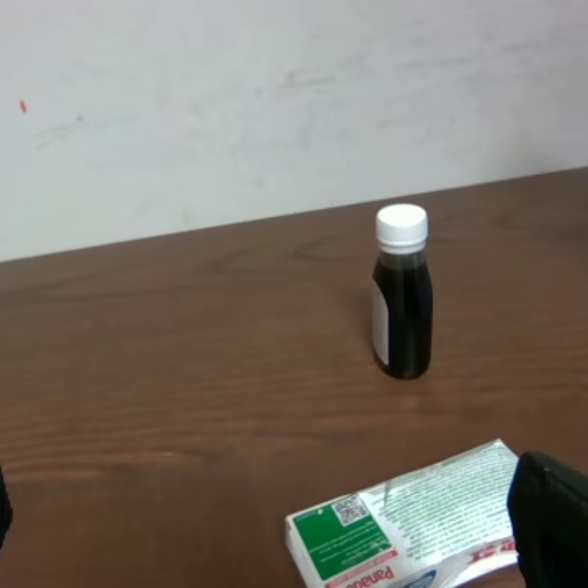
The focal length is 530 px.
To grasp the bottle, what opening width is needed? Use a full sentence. The width across the bottle works out to 3.5 cm.
